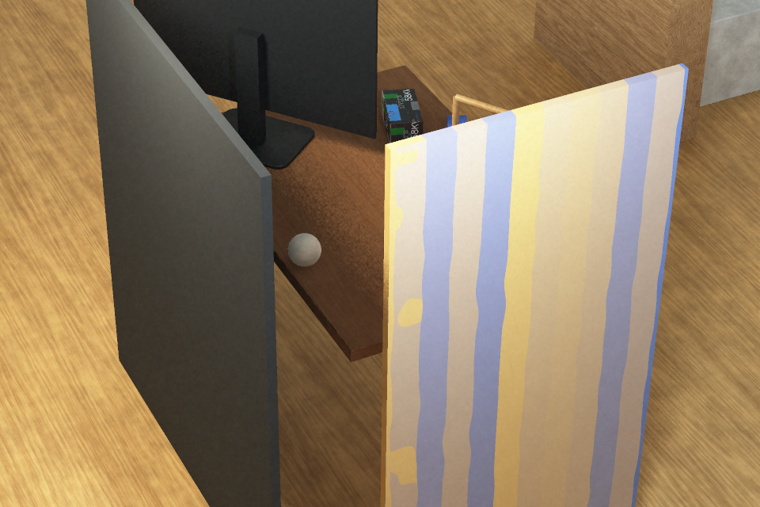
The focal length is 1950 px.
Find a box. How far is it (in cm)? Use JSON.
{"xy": [401, 114], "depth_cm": 424.4}
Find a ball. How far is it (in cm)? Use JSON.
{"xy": [304, 249], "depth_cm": 386.2}
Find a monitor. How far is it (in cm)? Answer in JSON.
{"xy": [278, 64], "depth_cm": 412.1}
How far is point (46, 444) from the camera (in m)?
4.400
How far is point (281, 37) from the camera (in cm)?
407.7
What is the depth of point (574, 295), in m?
3.643
